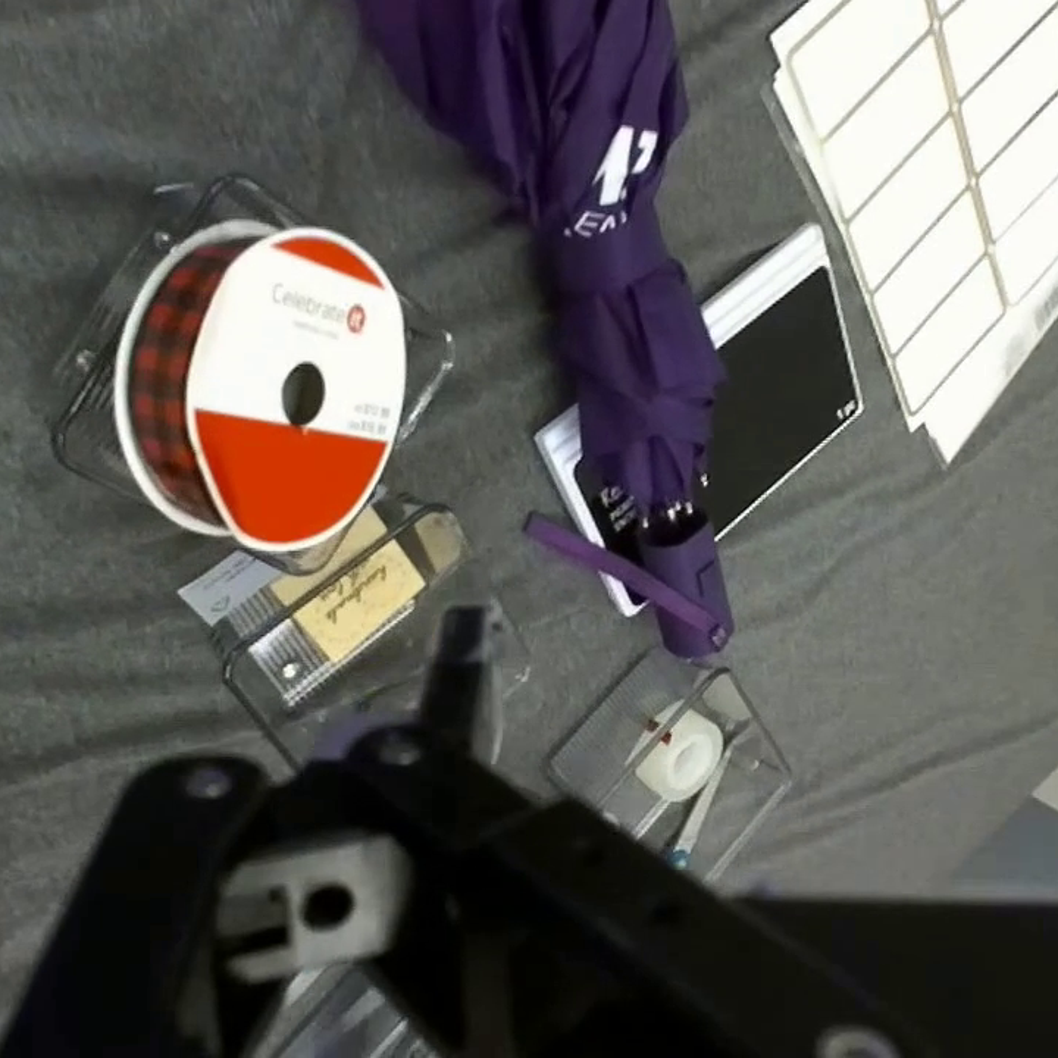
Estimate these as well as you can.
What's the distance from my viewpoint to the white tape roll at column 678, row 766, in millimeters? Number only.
617
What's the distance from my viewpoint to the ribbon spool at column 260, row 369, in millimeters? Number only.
310
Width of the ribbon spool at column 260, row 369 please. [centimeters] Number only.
9.4
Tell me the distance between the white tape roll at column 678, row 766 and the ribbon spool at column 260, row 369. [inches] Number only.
15.1
